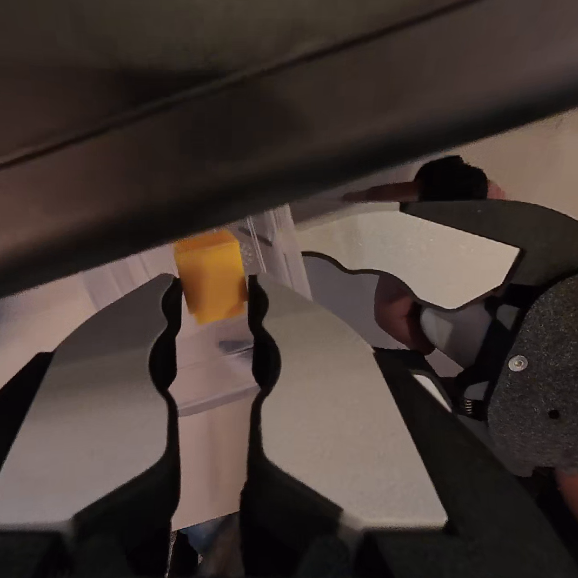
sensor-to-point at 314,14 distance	4.1 centimetres
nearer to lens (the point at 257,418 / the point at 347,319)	the point at 257,418
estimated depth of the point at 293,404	8.1 centimetres
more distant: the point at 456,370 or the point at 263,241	the point at 456,370
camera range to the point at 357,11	4.2 centimetres
